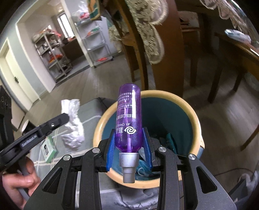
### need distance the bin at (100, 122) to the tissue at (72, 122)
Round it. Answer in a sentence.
The real-world distance between the bin at (100, 122) and the tissue at (72, 122) is approximately 12 cm.

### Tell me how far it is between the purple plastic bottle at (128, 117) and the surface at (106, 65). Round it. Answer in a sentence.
The distance from the purple plastic bottle at (128, 117) to the surface at (106, 65) is 142 cm.

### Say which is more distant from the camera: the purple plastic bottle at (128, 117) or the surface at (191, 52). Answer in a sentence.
When the purple plastic bottle at (128, 117) and the surface at (191, 52) are compared by camera distance, the farther is the surface at (191, 52).

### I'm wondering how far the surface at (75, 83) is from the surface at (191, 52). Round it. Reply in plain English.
Straight-line distance, the surface at (191, 52) to the surface at (75, 83): 144 cm.

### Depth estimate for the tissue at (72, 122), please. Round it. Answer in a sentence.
The camera sees the tissue at (72, 122) at a depth of 15 cm.

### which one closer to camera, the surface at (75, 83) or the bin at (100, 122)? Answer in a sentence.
Weighing the surface at (75, 83) against the bin at (100, 122) for camera distance, the nearer is the bin at (100, 122).

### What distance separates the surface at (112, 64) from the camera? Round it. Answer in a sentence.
The distance from the camera to the surface at (112, 64) is 130 cm.

